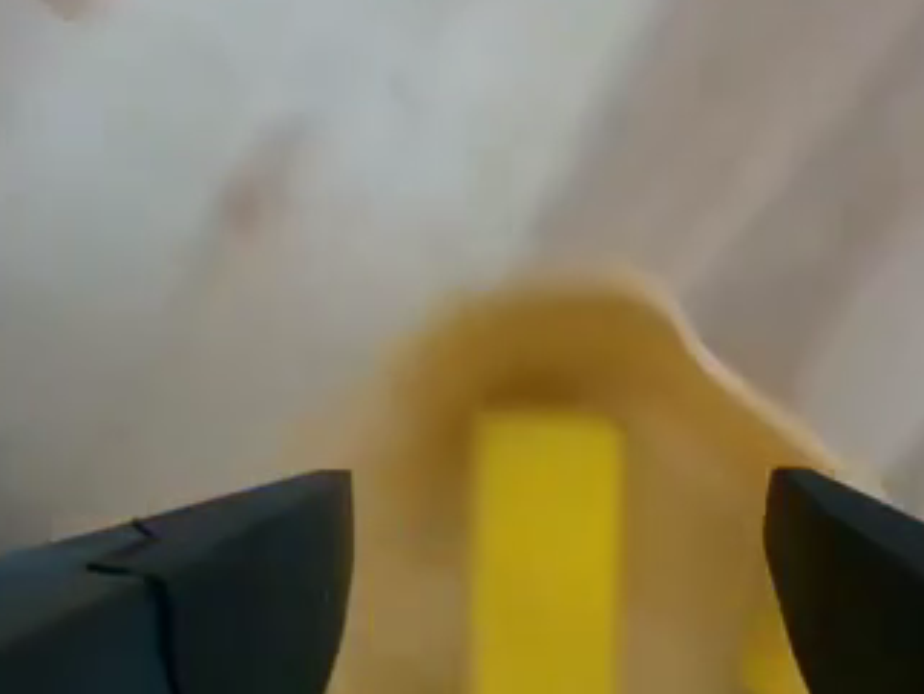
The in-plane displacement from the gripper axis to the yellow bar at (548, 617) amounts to 0.2 cm right and 4.4 cm down.
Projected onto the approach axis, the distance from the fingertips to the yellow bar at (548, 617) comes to 4.1 cm.
